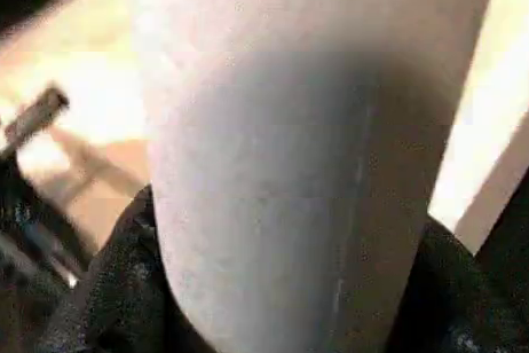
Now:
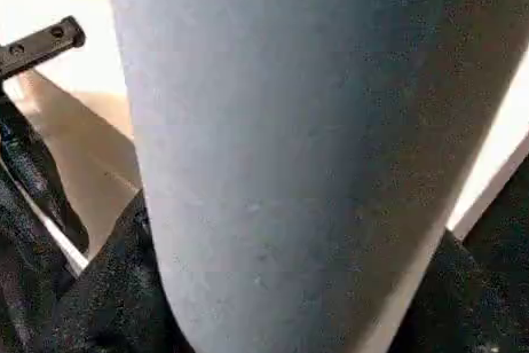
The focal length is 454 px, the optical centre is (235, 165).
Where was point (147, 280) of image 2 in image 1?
on the gripper
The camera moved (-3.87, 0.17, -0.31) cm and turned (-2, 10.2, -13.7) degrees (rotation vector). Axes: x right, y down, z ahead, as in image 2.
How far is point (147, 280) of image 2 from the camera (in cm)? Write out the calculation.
Match in image 1: it moves with the camera, so can't triangulate
Depth by eye ≈ 7.5 cm
